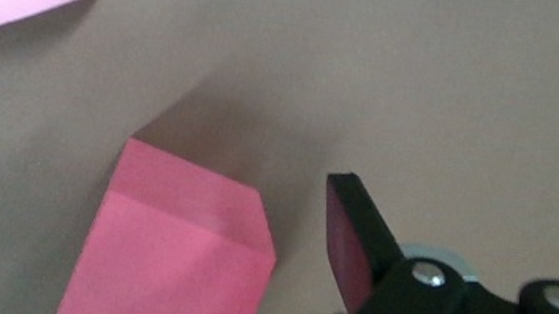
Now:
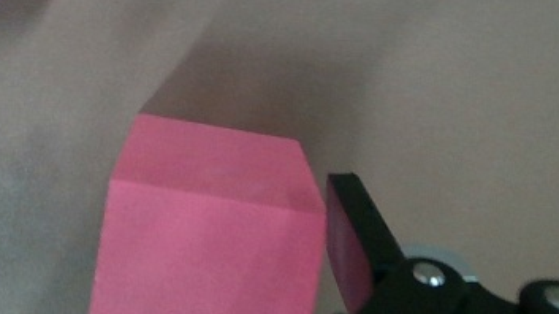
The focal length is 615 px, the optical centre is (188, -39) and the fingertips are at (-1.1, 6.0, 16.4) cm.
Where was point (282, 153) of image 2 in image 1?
[244, 196]
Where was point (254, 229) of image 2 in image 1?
[214, 258]
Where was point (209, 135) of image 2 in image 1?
[188, 170]
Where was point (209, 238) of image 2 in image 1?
[177, 259]
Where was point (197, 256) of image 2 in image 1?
[163, 272]
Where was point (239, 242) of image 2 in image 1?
[200, 268]
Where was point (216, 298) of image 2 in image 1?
[170, 311]
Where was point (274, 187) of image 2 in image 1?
[235, 224]
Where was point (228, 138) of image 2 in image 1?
[203, 176]
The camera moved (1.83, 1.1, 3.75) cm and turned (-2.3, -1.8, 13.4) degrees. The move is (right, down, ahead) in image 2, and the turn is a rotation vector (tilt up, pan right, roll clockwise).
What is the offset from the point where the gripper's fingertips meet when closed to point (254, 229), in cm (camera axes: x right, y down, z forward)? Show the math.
In image 1: (214, 258)
Lens distortion: small
With the camera's turn undone = (214, 258) rotated by (2.3, 1.8, -13.4) degrees = (297, 213)
Disparity in x = 297 − 254 = 43 px
Pixels from centre = 297 − 188 = 109 px
Depth = (focal length × move right − pixels from centre × move ahead) / disparity = (615 × 1.83 − 109 × 3.75) / 43 = (1125.45 − 408.75) / 43 = 716.7 / 43 = 16.7 cm
Right of the camera = (x − centre x) × depth / focal length = (254 − 188) × 16.7 / 615 = 1.8 cm
Down from the camera = (y − centre y) × depth / focal length = (229 − (-39)) × 16.7 / 615 = 7.3 cm
Offset = (right, down, depth) − fingertips = (1.8, 7.3, 16.7) − (-1.1, 6.0, 16.4) = (2.9, 1.3, 0.3) cm
Would the fingertips close on that exact spot? maybe
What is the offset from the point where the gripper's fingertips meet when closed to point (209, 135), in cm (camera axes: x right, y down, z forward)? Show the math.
In image 1: (188, 170)
Lens distortion: small
With the camera's turn undone = (188, 170) rotated by (2.3, 1.8, -13.4) degrees = (252, 136)
Disparity in x = 252 − 209 = 43 px
Pixels from centre = 252 − 188 = 64 px
Depth = (focal length × move right − pixels from centre × move ahead) / disparity = (615 × 1.83 − 64 × 3.75) / 43 = (1125.45 − 240) / 43 = 885.45 / 43 = 20.6 cm
Right of the camera = (x − centre x) × depth / focal length = (209 − 188) × 20.6 / 615 = 0.7 cm
Down from the camera = (y − centre y) × depth / focal length = (135 − (-39)) × 20.6 / 615 = 5.8 cm
Offset = (right, down, depth) − fingertips = (0.7, 5.8, 20.6) − (-1.1, 6.0, 16.4) = (1.8, -0.2, 4.2) cm
Would the fingertips close on that exact spot? no
